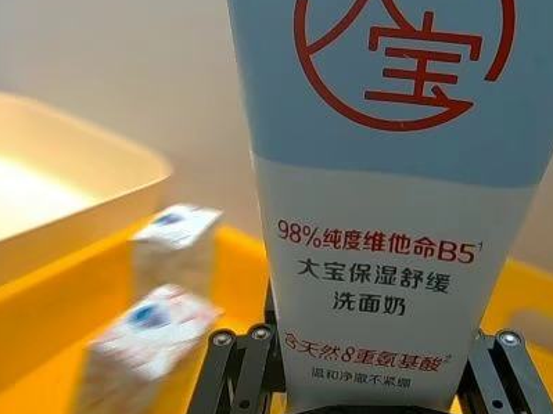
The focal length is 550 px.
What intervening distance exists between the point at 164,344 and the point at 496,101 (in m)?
0.208

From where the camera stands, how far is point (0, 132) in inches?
22.97

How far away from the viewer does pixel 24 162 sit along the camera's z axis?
587 mm

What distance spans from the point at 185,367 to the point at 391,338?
16.8 centimetres

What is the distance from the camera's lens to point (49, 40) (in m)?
0.553

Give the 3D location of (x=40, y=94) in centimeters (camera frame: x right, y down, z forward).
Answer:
(-24.1, -11.6, 57.7)

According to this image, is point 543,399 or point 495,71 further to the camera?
point 543,399

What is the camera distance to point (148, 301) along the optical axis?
0.906 ft

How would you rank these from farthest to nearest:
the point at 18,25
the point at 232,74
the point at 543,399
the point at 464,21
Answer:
the point at 18,25
the point at 232,74
the point at 543,399
the point at 464,21

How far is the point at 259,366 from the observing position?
0.144 m

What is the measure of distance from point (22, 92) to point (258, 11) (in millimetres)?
581

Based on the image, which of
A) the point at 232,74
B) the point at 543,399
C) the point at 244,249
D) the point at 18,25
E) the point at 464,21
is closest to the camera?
the point at 464,21

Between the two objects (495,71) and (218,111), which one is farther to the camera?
(218,111)

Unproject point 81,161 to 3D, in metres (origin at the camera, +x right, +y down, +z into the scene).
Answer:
(-0.193, -0.046, 0.560)

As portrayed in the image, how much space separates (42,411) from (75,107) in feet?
1.059

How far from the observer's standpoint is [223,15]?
0.464m

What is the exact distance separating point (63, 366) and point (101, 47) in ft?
0.992

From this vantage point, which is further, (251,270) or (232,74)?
(232,74)

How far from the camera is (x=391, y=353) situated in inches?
4.70

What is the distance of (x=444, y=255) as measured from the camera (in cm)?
9.8

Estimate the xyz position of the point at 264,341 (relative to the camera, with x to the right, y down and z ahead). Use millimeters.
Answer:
(-3, 36, 150)

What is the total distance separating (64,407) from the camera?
0.340 meters
